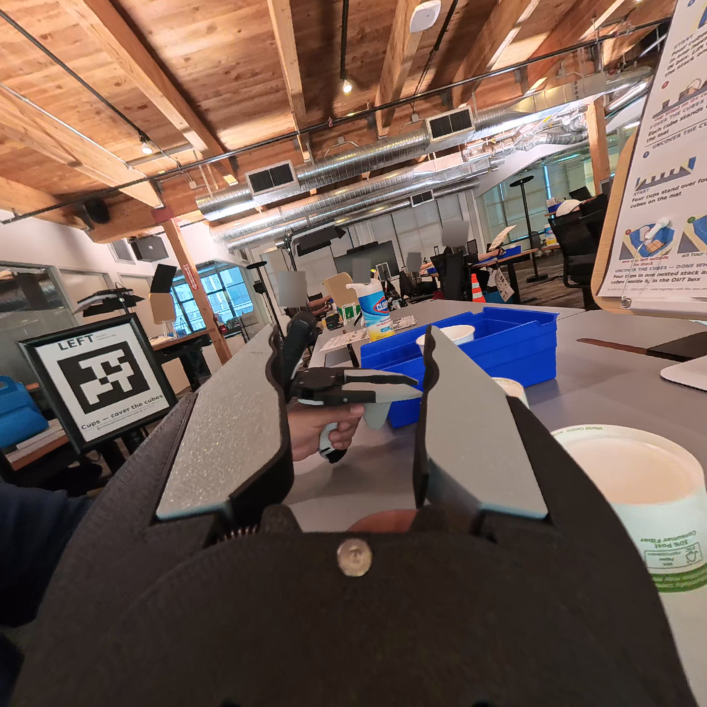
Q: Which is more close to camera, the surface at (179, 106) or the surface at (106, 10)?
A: The surface at (106, 10)
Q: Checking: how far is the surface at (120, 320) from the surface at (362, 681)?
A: 103 cm
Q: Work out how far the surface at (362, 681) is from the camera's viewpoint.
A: 4 cm
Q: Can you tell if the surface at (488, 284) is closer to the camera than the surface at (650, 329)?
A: No
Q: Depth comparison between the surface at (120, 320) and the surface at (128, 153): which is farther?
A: The surface at (128, 153)
